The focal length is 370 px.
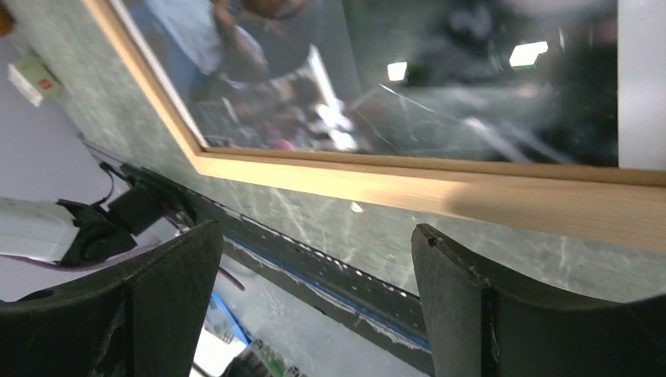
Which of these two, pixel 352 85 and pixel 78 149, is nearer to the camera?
pixel 352 85

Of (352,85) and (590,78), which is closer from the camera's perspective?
(590,78)

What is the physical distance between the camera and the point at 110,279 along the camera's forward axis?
0.280ft

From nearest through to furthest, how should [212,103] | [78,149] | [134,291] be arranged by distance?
[134,291]
[212,103]
[78,149]

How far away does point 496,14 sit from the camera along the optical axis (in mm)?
106

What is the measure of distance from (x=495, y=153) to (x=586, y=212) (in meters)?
0.04

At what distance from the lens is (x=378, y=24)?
133 millimetres

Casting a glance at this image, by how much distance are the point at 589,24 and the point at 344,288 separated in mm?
283

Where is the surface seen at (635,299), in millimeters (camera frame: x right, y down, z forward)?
(126, 46, 152)

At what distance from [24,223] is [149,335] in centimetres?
42.9

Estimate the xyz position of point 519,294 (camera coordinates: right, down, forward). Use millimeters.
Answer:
(37, 21, 73)

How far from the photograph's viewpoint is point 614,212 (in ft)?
0.37

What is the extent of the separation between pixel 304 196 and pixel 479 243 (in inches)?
5.21

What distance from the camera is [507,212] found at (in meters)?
0.14

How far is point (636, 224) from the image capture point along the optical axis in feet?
0.36

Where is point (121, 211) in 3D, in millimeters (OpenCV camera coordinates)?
(-290, 31, 498)

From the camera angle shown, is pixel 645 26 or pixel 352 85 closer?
pixel 645 26

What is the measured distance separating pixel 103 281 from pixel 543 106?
0.13 metres

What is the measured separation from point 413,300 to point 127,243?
0.41 metres

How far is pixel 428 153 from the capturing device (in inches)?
6.24

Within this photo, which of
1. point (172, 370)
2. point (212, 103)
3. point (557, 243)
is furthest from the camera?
point (212, 103)

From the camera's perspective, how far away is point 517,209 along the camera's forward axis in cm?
13.6

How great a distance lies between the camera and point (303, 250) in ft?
1.11
